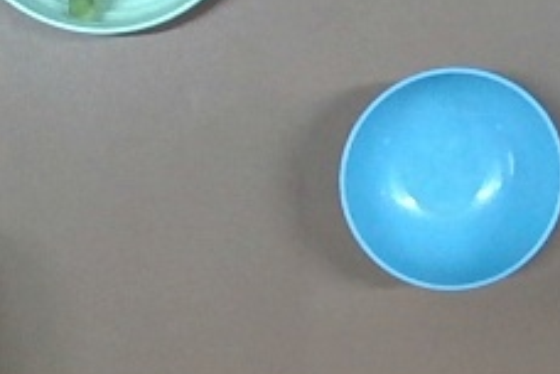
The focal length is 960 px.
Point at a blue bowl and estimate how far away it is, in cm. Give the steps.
Location: (455, 166)
Edges: (453, 70), (453, 289)
Apparent size = 289 - 70 = 219 px
True size ≈ 13.5 cm
Distance from the camera = focal length × true size / apparent size = 960 × 13.5 / 219 = 59.2 cm
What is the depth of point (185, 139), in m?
0.628
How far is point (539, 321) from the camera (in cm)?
64.4
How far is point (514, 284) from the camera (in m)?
0.640
